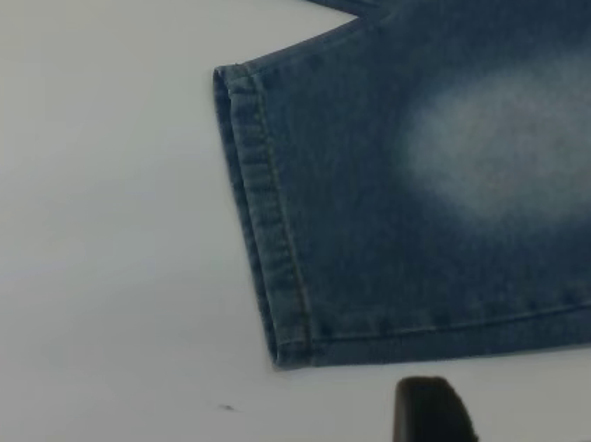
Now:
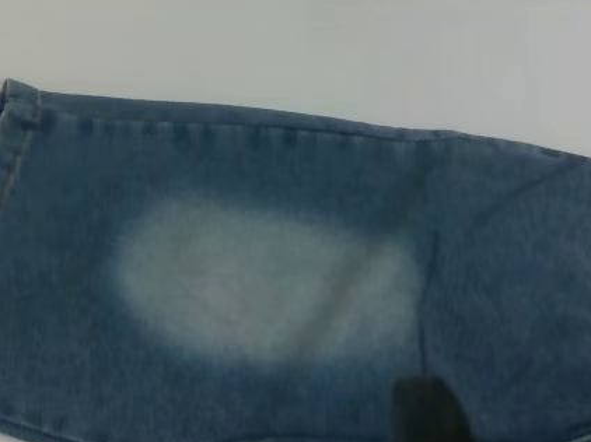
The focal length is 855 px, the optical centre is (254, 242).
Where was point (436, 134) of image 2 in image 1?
out of view
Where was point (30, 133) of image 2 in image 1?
out of view
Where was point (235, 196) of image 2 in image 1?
out of view
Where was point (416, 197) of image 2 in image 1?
out of view
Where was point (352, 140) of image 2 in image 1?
out of view
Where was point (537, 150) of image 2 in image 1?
out of view
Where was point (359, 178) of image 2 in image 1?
out of view
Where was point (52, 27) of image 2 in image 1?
out of view
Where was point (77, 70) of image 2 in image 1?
out of view
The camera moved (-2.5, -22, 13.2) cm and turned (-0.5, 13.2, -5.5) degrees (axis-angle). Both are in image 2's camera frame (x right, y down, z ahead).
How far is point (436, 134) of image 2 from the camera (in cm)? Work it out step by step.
Same point in image 1: out of view, so can't triangulate
Estimated depth ≈ 46.4 cm
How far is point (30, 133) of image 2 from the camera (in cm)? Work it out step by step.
Same point in image 1: out of view, so can't triangulate
Estimated depth ≈ 45.0 cm
